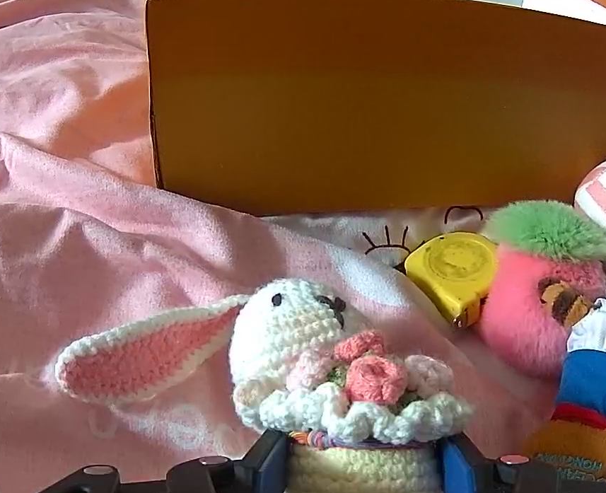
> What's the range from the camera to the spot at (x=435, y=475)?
Looks like 12.1 centimetres.
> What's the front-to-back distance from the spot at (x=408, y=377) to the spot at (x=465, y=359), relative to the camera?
Something like 11.6 centimetres.
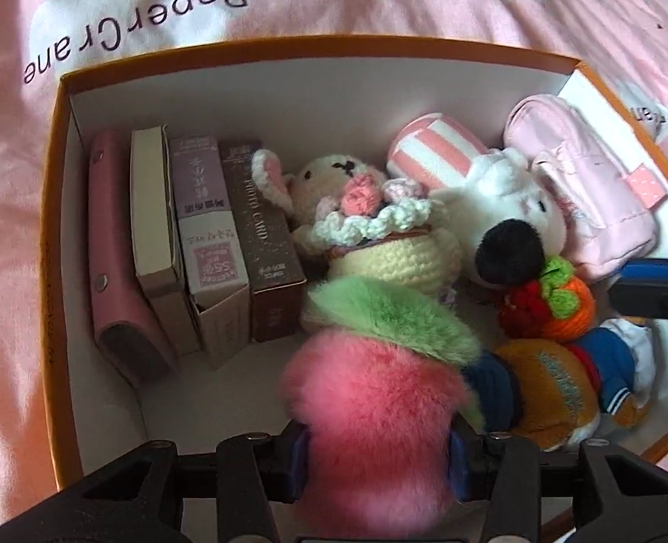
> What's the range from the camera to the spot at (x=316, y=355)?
Looks like 12.6 centimetres.
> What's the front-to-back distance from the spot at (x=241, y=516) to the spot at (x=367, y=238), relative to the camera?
Something like 11.2 centimetres.
